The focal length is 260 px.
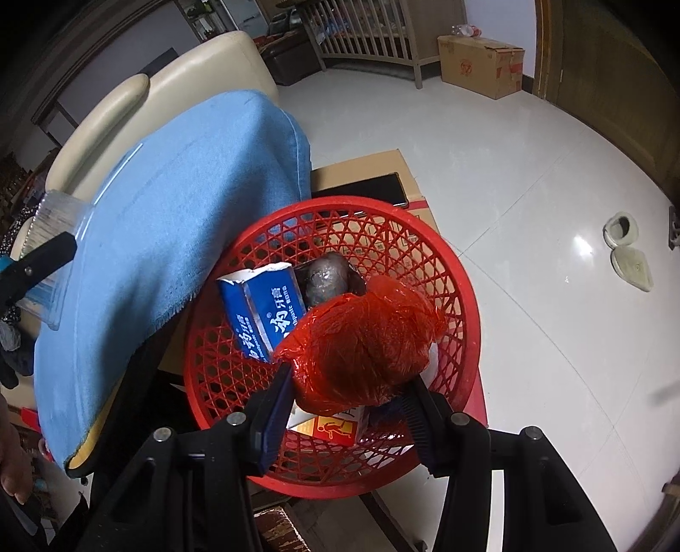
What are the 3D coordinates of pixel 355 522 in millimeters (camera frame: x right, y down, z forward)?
(24, 525, 451)

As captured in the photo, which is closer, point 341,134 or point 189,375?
point 189,375

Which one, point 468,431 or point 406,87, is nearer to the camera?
point 468,431

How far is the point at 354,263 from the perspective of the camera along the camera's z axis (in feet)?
0.928

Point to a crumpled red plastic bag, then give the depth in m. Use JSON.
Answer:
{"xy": [361, 344], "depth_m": 0.097}

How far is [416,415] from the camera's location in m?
0.088

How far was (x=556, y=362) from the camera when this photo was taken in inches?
22.13

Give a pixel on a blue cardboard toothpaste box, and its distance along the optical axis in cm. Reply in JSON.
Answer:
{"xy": [263, 310], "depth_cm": 23.1}

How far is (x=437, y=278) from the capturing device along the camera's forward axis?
197mm

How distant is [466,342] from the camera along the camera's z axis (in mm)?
153

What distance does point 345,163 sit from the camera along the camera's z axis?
1.398ft

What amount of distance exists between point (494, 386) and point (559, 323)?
11.74 inches

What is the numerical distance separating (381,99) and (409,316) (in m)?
1.772

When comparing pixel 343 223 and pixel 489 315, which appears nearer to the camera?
pixel 343 223

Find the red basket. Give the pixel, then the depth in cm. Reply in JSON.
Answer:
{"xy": [450, 271], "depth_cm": 17.5}

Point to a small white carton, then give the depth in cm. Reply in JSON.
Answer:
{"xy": [329, 424], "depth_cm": 21.5}

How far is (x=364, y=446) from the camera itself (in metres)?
0.197

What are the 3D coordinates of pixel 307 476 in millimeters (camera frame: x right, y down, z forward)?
(-27, 128, 157)

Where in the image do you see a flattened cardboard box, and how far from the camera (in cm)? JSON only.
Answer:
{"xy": [412, 198], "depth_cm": 37.1}

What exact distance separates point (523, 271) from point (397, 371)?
817mm

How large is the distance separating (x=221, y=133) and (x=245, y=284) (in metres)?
0.236

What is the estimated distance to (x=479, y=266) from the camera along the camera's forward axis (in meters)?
0.740
